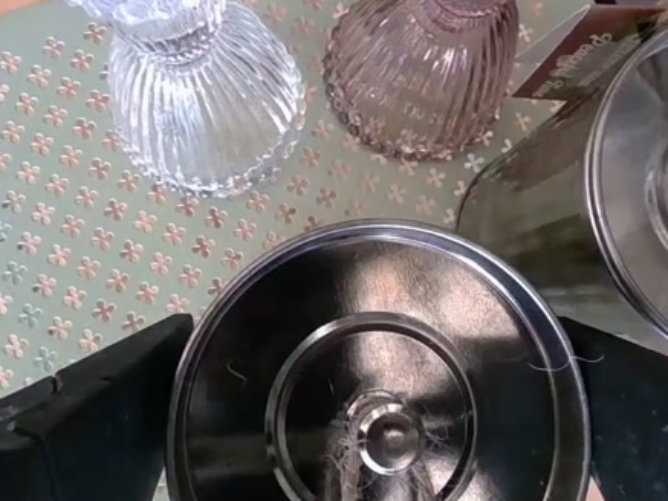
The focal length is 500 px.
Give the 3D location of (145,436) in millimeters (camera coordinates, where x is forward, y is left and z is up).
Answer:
(82, 32, -32)

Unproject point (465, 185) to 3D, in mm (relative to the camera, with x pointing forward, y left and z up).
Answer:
(184, -48, 24)

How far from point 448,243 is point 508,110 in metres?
0.125

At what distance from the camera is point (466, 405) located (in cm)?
8.8

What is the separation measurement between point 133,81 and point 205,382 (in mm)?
113

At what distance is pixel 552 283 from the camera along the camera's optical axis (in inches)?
4.76

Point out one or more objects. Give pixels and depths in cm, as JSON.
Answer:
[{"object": "silver holder", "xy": [379, 382], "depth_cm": 8.7}]

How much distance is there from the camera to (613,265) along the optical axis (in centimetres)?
9.7

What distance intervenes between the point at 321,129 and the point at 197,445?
13.0 centimetres

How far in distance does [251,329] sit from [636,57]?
9.5 centimetres

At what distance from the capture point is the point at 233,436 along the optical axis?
0.084 m

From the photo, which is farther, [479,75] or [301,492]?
[479,75]

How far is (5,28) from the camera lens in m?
0.186

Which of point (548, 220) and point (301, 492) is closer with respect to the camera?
point (301, 492)

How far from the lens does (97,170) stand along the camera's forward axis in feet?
0.591

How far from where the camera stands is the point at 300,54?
0.190 m

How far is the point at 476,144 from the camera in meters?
0.186

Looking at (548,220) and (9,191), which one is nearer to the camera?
(548,220)
